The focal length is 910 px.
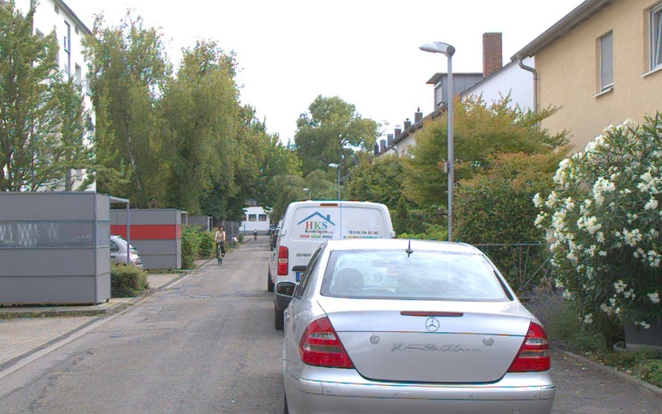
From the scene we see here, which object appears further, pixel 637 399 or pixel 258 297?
pixel 258 297

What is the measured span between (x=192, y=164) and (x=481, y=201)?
125 ft

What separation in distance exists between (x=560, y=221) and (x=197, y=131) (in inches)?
1656

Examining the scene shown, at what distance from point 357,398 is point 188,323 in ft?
33.5

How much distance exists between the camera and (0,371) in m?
10.4

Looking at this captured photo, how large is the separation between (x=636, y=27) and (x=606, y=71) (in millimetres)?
2011

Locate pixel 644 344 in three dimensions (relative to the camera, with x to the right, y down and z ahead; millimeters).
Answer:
(3286, 1381, 9543)

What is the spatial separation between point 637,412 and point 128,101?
4417 cm

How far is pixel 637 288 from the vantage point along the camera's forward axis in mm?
9527

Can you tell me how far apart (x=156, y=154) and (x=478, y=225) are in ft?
129

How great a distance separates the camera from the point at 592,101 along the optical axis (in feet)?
66.8

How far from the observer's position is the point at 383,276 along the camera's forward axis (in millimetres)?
5519

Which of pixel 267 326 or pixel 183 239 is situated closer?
pixel 267 326

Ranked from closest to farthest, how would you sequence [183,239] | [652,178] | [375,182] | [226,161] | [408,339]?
[408,339], [652,178], [375,182], [183,239], [226,161]

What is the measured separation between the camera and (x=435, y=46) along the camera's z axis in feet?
52.2

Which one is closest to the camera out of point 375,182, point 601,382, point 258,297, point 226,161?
point 601,382

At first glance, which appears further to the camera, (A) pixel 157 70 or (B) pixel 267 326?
(A) pixel 157 70

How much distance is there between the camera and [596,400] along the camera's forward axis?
778 cm

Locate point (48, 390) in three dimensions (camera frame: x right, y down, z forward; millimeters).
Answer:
(-2790, 1727, 8883)

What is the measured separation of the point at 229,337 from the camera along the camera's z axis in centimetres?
1284

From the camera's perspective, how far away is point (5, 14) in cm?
2151

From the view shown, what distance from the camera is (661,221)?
9111mm

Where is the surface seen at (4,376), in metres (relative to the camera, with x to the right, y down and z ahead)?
(-3.64, 1.80, 10.00)
